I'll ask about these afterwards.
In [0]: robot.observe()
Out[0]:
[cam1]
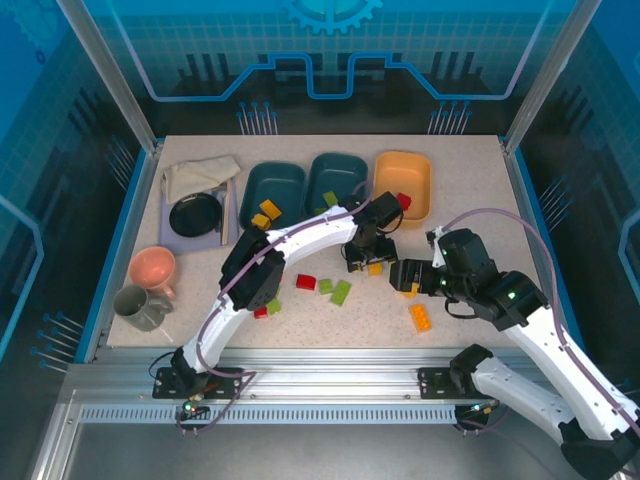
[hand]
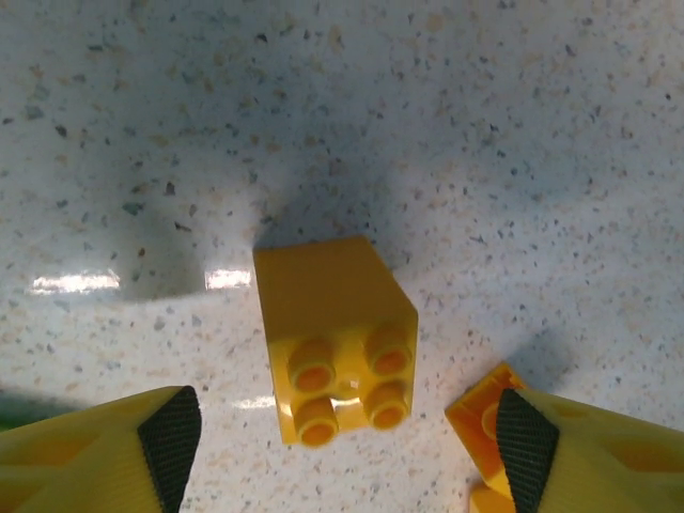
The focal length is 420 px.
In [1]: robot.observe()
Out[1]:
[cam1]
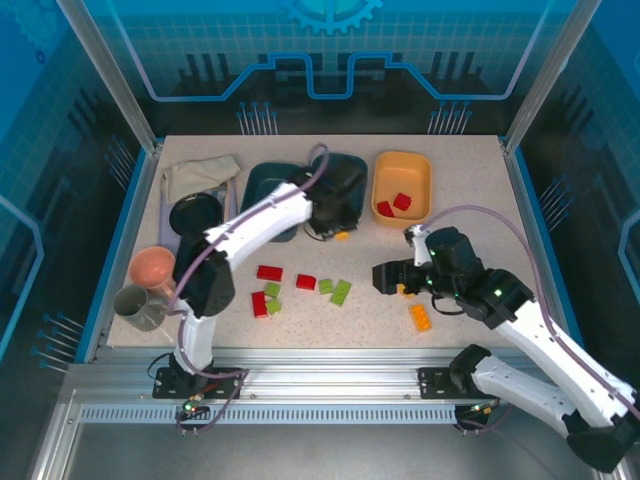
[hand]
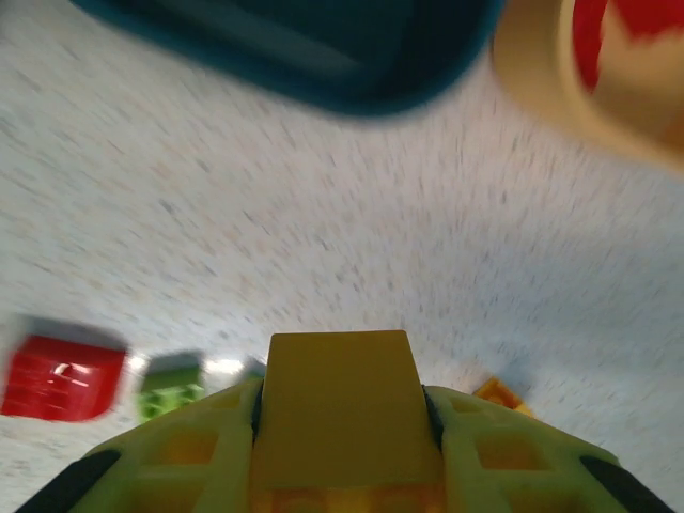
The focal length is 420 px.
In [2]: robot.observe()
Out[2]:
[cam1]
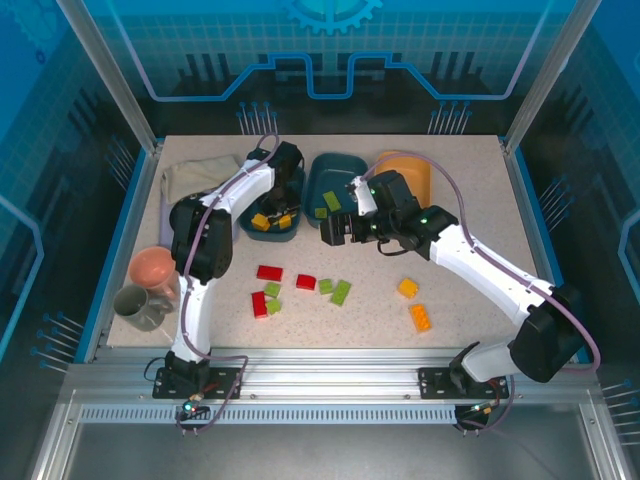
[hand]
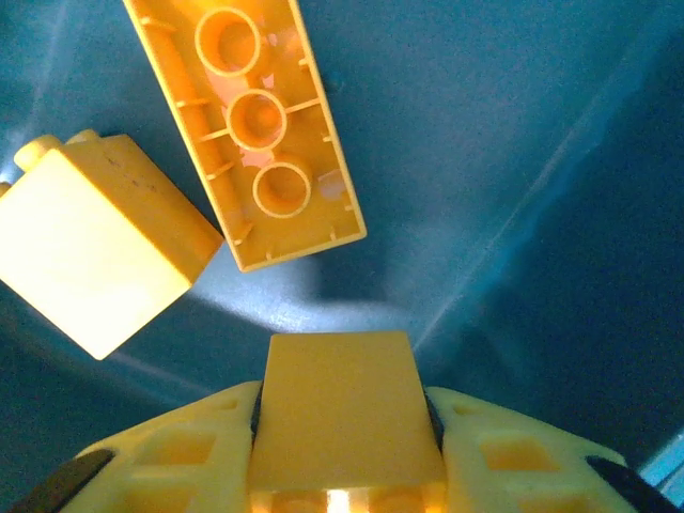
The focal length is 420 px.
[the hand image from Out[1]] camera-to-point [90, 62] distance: 177 millimetres.
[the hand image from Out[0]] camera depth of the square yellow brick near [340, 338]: 83 millimetres.
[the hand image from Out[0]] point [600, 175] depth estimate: 130 millimetres.
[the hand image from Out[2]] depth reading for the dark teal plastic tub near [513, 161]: 115 millimetres.
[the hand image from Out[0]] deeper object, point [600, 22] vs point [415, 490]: Point [415, 490].
